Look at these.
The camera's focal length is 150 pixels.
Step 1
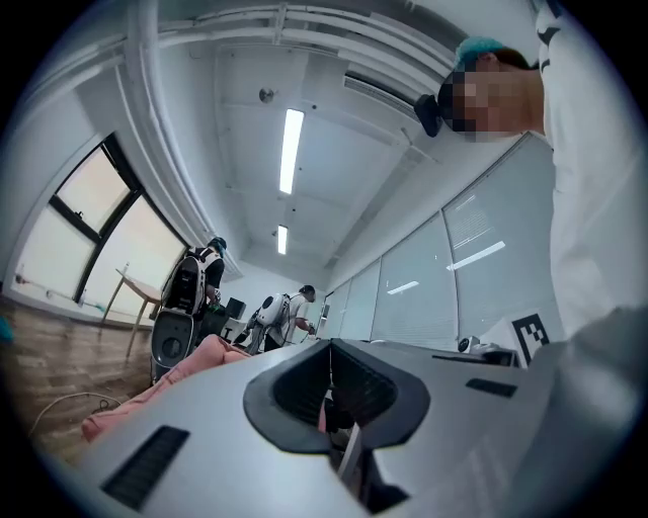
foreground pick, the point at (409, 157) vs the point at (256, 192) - the point at (409, 157)
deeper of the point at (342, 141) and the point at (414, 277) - the point at (342, 141)
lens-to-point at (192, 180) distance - 1.69 meters
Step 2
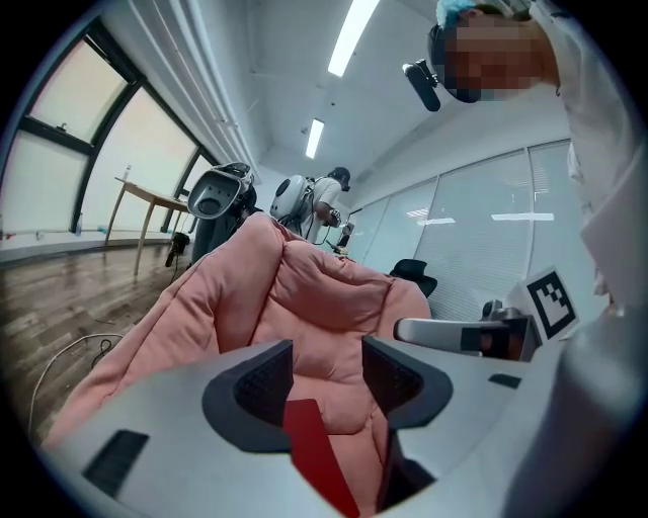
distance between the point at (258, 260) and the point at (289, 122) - 3.93 meters
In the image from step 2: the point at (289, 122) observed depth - 2.66 meters
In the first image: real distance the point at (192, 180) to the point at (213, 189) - 0.53 meters
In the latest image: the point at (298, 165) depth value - 3.89 meters
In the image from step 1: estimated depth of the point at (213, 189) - 2.21 meters
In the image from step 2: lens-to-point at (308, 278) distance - 0.39 meters
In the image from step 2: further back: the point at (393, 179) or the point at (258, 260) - the point at (393, 179)
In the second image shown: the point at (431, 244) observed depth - 1.36 meters
